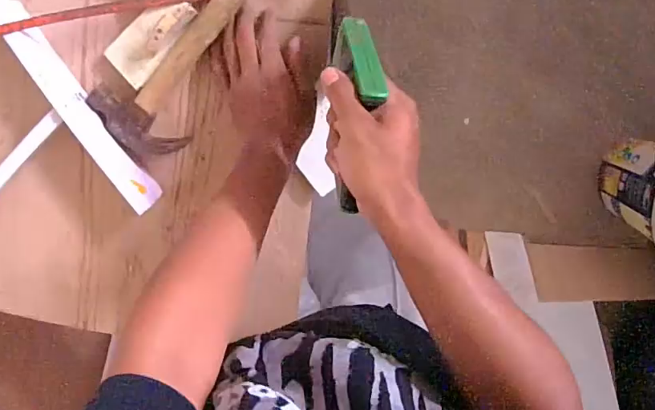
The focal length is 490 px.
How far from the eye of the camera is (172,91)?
52.5 cm

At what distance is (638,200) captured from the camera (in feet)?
4.110

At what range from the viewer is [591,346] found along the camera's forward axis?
4.314 feet

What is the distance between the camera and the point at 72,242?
1.872 ft

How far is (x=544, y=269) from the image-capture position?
1420 millimetres

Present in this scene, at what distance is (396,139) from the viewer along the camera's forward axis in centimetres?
37.9

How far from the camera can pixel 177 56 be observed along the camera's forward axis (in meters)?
0.504

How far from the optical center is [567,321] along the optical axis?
138.8cm
